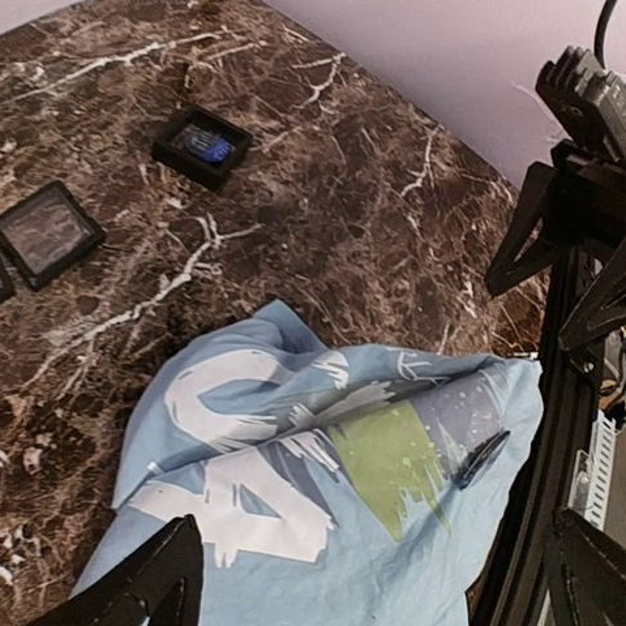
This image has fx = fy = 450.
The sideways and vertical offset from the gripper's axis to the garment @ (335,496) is 13 mm to the left and 93 mm down.
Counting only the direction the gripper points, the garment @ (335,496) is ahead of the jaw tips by 102 mm.
